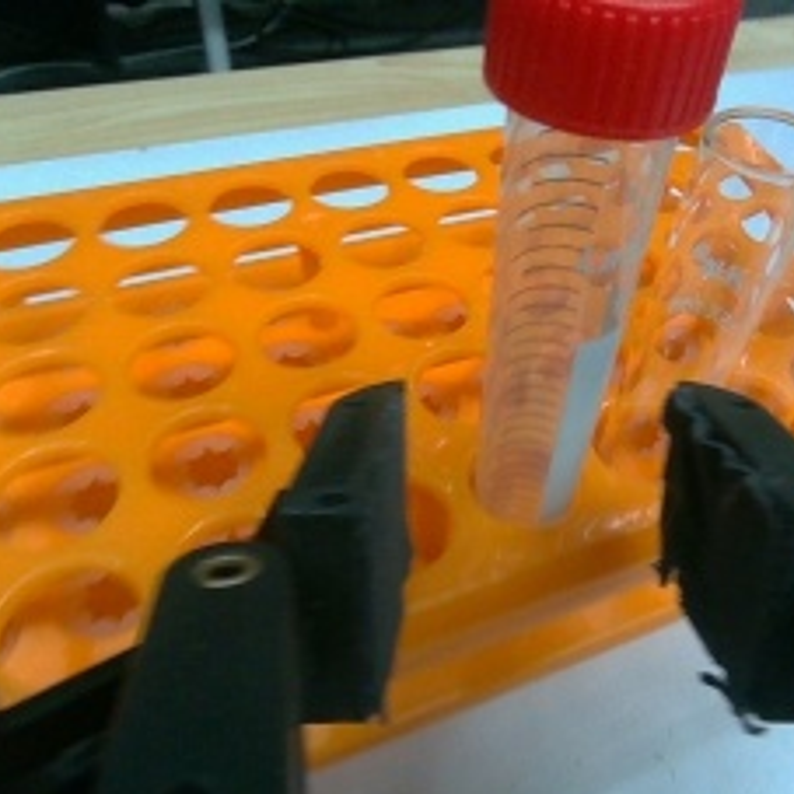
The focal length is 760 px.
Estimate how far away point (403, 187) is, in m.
0.176
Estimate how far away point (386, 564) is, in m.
0.081
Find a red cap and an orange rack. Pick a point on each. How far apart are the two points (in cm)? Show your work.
Red cap: pixel (606, 68), depth ≈ 6.0 cm
Orange rack: pixel (40, 379), depth ≈ 13.0 cm
Gap in the image plane ≈ 8.7 cm
Depth gap = 13.0 - 6.0 = 7.0 cm
Distance = sqrt(gap in the image plane^2 + depth gap^2) = sqrt(8.7^2 + 7.0^2) = 11.2 cm
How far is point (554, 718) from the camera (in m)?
0.145
